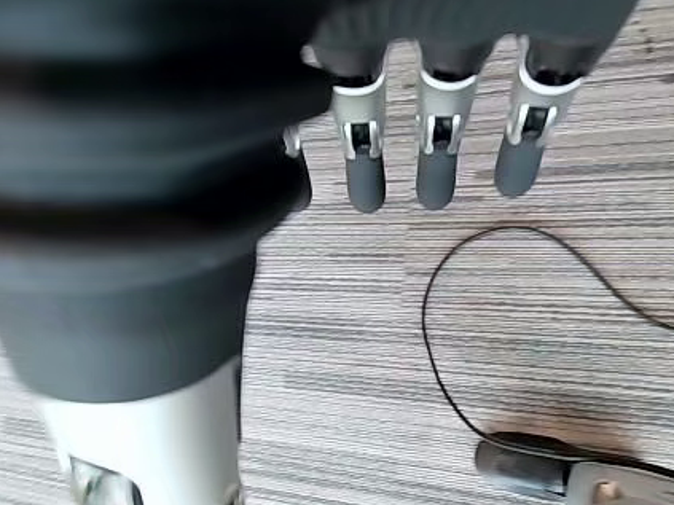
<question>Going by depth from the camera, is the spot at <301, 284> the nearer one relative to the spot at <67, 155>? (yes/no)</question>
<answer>no</answer>
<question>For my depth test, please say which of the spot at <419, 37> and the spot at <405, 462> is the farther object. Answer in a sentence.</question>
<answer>Of the pair the spot at <419, 37> and the spot at <405, 462>, the one farther out is the spot at <405, 462>.</answer>
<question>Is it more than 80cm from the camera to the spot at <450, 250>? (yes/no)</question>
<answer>no</answer>
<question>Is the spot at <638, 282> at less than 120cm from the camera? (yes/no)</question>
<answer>yes</answer>
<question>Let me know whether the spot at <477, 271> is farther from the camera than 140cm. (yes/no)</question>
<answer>no</answer>
